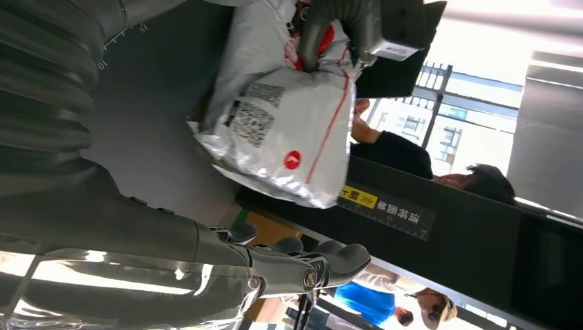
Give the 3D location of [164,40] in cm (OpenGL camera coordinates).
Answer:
(-11.9, 12.1, -27.8)

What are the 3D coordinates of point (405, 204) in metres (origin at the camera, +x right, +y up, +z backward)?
(0.165, -0.052, -0.423)

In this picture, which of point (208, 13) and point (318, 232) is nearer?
point (208, 13)

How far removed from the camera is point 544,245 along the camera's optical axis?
37.3 centimetres

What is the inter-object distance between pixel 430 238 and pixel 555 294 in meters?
0.144

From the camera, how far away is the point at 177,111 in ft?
1.041

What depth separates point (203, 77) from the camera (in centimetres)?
33.7

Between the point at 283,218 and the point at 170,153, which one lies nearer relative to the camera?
the point at 170,153

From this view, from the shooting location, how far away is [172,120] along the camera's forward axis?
1.037ft

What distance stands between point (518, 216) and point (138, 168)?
47.2 cm

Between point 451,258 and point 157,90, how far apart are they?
0.399m

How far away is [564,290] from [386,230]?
8.20 inches

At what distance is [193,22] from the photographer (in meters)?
0.301

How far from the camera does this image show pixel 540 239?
377 mm

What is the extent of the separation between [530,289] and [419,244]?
13.0 centimetres

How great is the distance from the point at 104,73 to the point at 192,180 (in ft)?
0.546

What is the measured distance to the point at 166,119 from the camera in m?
0.308

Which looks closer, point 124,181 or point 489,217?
point 124,181

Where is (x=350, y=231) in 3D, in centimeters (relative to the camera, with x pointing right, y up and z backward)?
(8.5, -9.0, -42.3)

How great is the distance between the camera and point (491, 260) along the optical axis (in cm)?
37.1

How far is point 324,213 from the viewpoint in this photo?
0.444 m
